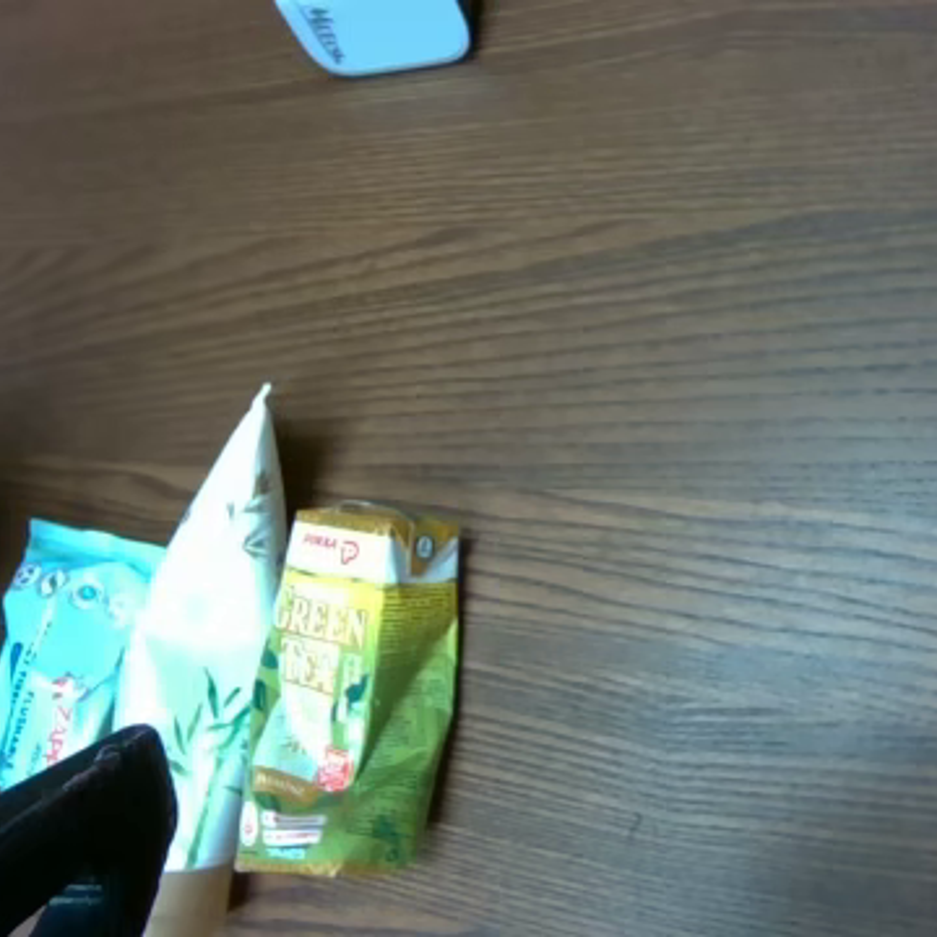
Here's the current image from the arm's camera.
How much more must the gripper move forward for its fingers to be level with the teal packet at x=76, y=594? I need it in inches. 9.3 in forward.
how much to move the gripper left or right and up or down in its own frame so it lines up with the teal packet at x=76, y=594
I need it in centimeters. Go 21.9 cm to the left and 13.2 cm down.
